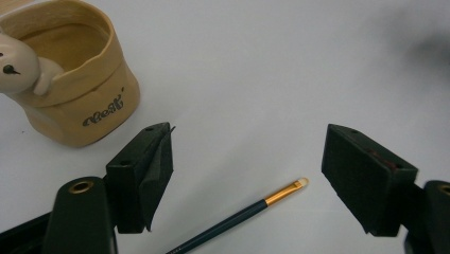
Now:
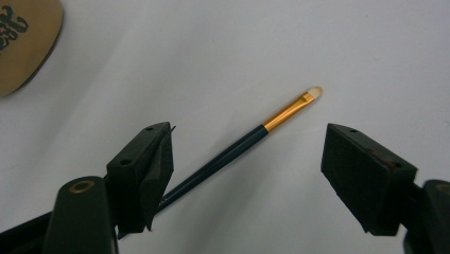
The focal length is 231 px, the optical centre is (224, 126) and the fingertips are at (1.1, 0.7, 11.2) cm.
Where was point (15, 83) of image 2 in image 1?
[94, 139]
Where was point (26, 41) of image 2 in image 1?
[116, 114]
